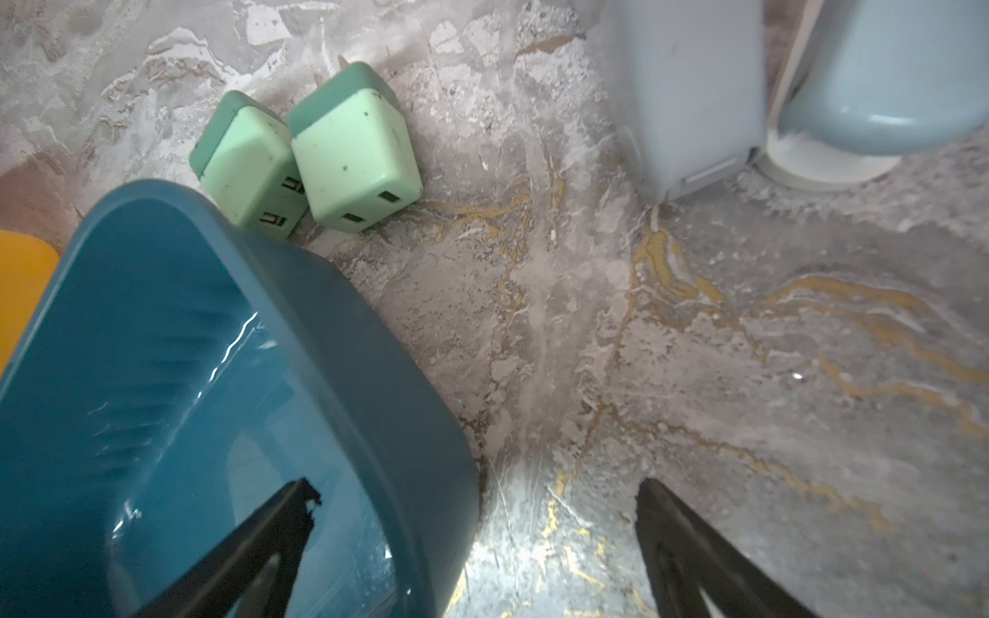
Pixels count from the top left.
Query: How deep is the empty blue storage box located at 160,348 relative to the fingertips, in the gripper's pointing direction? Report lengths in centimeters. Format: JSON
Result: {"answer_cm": 7}
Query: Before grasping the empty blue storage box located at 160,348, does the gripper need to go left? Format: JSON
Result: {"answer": true}
